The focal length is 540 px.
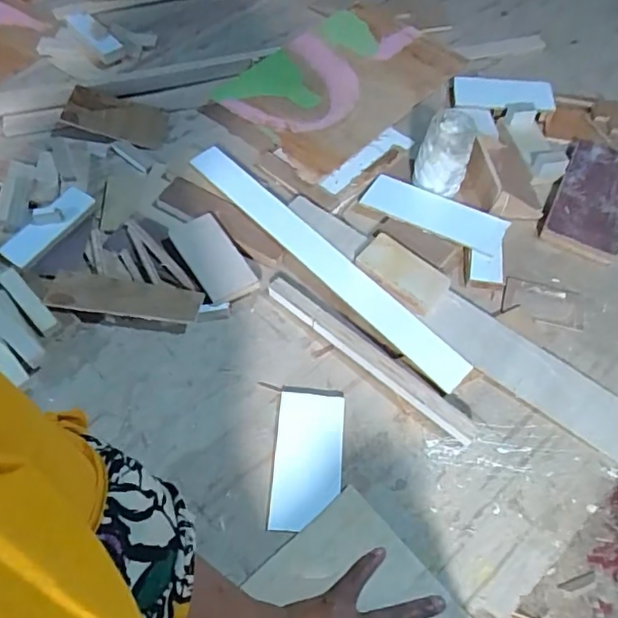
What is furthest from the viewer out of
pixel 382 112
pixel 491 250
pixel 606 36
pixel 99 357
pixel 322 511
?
pixel 606 36

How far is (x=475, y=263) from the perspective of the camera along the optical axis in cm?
63.7

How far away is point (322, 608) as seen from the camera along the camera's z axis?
43.9 centimetres

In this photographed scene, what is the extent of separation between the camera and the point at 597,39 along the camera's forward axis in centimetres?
91.5

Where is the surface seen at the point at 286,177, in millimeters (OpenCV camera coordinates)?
(-29, -175, 721)

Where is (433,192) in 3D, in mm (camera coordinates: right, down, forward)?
(159, -149, 689)

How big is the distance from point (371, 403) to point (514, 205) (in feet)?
1.056

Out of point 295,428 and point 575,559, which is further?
point 575,559

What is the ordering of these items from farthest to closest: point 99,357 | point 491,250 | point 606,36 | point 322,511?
point 606,36 > point 491,250 > point 99,357 > point 322,511

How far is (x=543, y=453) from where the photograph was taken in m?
0.537

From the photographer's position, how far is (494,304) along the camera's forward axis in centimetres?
61.8

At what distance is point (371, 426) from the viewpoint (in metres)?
0.547

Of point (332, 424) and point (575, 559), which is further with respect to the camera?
point (575, 559)

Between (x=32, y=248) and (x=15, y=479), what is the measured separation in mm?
480

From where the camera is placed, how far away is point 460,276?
642 mm

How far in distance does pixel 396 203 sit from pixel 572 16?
1.852ft

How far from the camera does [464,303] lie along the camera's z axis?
1.990 feet

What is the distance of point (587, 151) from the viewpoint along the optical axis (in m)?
0.734

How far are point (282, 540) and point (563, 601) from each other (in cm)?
75.5

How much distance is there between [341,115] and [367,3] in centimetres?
34.4

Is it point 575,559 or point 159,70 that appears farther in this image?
point 575,559

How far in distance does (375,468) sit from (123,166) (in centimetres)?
49.7

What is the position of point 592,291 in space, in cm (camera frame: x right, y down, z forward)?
(33.3, -2.1, 63.4)
